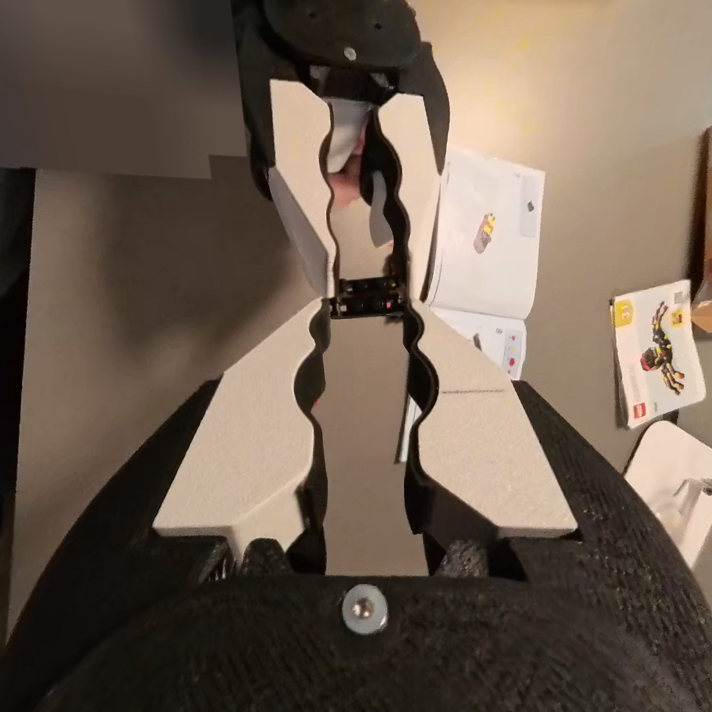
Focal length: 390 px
distance camera the surface at 469,29
=> 0.301m
What's the depth of the surface at 640,472 in this frame?
=> 0.419m
How do the surface at 541,625 and the surface at 614,8 compare, which is closer to the camera?
=> the surface at 541,625
From where this photo was taken, how far away is the surface at 537,365?
=> 0.366m
